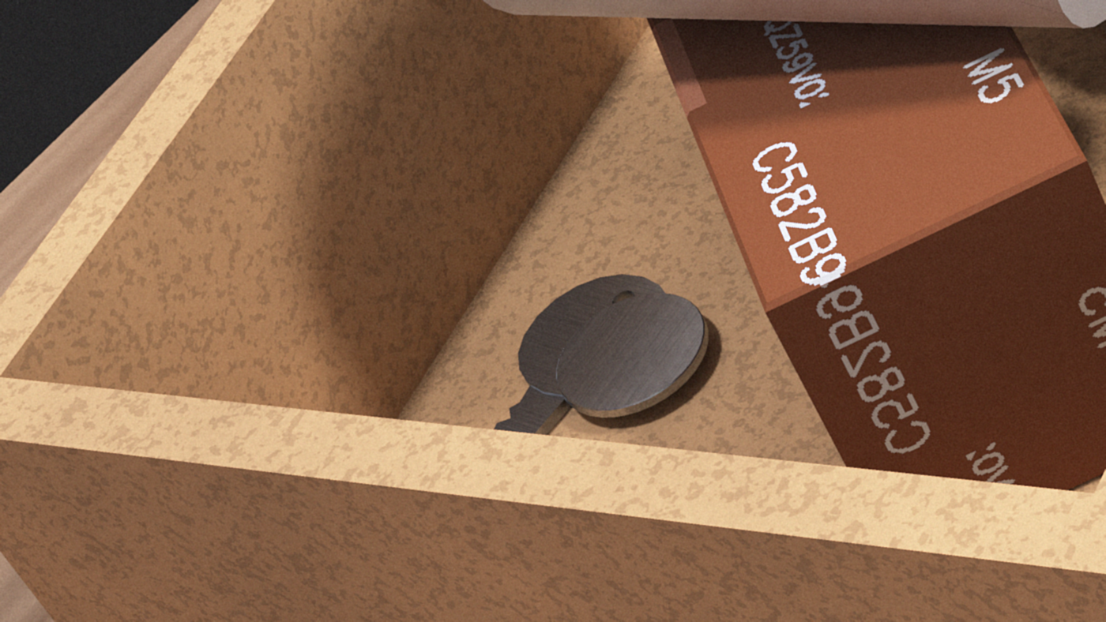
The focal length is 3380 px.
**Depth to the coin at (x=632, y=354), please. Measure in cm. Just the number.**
54.3

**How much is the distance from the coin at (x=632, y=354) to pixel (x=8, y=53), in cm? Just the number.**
199.7

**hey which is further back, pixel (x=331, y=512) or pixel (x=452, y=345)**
pixel (x=452, y=345)

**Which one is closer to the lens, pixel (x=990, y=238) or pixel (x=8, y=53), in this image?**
pixel (x=990, y=238)

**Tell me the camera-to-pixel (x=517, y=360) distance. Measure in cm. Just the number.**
56.3

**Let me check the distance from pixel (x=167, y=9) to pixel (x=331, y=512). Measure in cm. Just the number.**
201.8

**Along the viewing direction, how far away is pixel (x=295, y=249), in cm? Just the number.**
54.2

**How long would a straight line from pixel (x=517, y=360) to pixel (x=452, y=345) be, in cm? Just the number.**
1.5

